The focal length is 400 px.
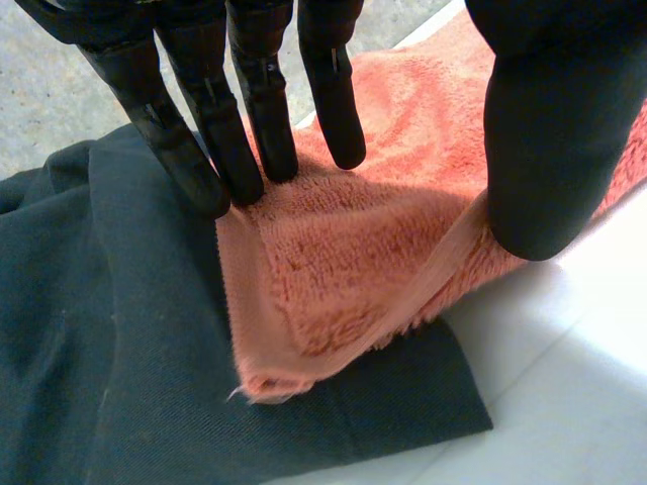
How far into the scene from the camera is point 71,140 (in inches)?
20.43

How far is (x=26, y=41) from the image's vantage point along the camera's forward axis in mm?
470

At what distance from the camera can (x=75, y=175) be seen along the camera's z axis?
0.182 m

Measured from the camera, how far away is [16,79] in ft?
1.569

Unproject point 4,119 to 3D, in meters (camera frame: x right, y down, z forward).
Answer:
(-0.397, -0.157, 0.488)

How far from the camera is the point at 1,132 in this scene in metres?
0.492

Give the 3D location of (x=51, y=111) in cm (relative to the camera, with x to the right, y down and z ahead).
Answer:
(-34.8, -17.1, 50.1)

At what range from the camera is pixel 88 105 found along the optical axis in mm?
511

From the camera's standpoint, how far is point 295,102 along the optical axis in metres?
0.601

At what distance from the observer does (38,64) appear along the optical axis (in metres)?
0.481

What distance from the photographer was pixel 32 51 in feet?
1.557

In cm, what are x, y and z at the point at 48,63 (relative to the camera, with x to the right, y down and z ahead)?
(-34.0, -22.5, 48.3)
